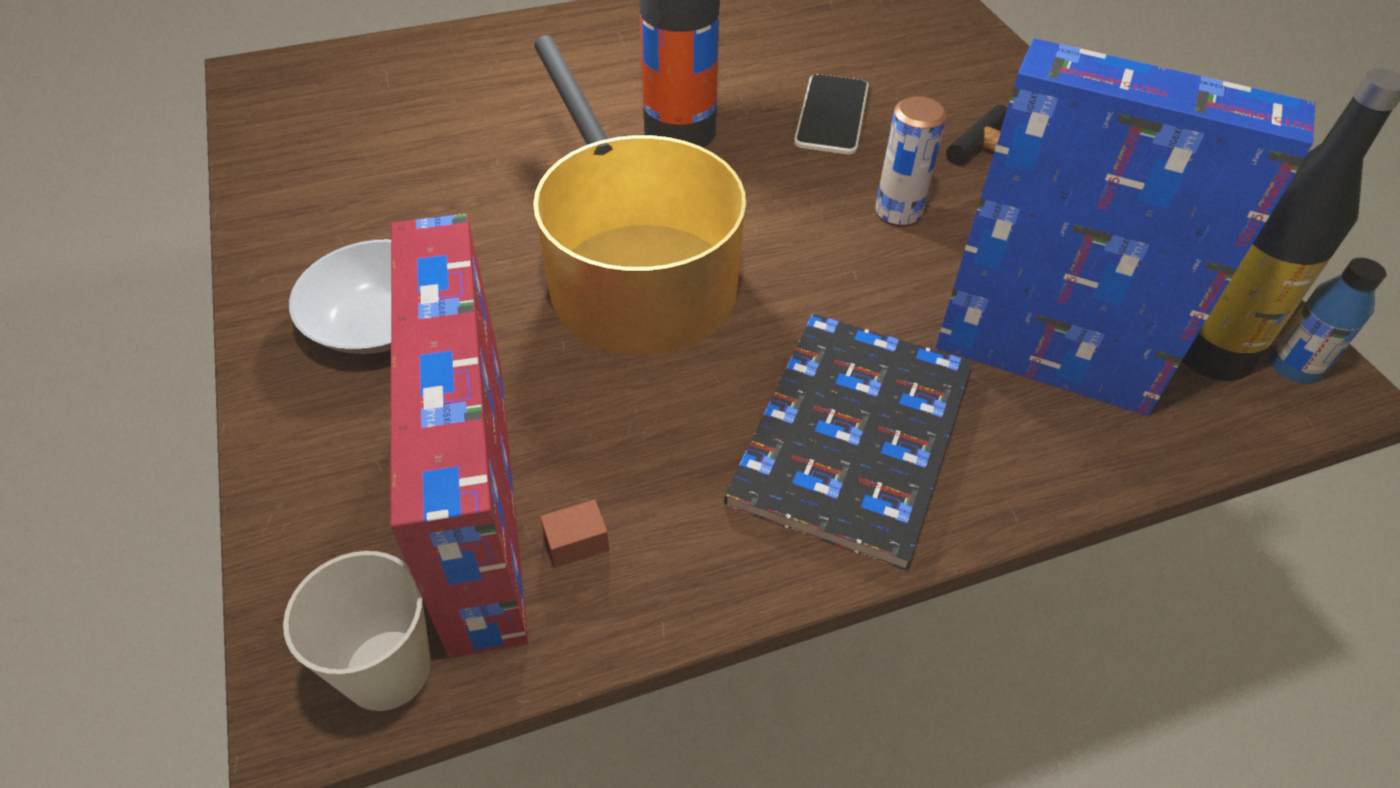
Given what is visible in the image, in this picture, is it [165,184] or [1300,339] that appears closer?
[1300,339]

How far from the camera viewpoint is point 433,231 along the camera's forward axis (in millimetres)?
749

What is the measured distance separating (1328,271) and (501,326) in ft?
6.64

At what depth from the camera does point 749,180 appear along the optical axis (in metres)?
1.10

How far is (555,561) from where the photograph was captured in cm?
76.2

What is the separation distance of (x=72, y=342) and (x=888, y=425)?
1831 mm

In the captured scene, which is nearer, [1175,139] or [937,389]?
[1175,139]

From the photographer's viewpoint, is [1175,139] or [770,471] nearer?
[1175,139]

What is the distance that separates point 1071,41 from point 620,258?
2292 millimetres

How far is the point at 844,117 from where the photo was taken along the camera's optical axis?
1170mm

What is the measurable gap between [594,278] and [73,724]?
1207mm

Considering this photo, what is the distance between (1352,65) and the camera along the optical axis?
270.0 cm

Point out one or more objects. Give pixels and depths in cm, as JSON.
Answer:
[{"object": "phone", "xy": [832, 114], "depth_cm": 117.4}, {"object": "book", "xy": [852, 440], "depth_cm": 83.8}]

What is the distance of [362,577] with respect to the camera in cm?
68.1

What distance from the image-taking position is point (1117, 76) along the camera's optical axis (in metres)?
0.70

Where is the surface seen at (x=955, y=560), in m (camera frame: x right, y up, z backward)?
(0.211, -0.138, -0.780)

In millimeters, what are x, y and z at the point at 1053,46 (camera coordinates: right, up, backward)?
(272, 267, -726)

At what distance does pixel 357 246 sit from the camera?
95.7cm
